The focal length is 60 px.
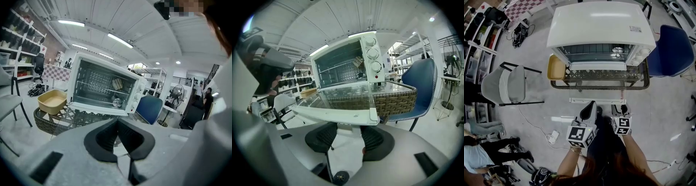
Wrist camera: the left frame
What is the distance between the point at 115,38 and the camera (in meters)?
1.802

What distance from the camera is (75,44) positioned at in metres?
2.939

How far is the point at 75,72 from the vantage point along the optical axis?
224 millimetres

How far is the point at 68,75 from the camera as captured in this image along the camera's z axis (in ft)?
4.095

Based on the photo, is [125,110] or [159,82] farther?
[159,82]

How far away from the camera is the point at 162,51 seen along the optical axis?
1948 mm

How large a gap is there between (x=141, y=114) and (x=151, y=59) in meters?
3.411

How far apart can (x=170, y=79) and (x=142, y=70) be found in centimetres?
154.2

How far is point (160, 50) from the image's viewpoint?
76.68 inches

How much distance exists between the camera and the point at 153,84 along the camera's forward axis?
8.839 feet

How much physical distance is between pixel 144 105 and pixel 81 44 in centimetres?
524.8

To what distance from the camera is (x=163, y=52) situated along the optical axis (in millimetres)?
1927

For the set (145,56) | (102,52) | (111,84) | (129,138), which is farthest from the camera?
(102,52)

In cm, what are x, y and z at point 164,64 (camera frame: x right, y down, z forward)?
(315.8, -178.8, 285.5)

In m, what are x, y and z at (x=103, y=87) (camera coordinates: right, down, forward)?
(-0.112, -0.051, 0.526)

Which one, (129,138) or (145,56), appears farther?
(145,56)

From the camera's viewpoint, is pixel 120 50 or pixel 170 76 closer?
pixel 170 76

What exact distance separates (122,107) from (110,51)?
4.666 meters

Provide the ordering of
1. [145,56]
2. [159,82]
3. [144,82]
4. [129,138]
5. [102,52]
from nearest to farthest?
[129,138]
[144,82]
[159,82]
[145,56]
[102,52]

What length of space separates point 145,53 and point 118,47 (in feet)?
5.579

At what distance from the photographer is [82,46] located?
320.6 centimetres

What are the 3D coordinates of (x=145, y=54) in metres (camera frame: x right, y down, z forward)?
(1.762, -2.258, 2.826)

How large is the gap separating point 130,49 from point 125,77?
11.825ft
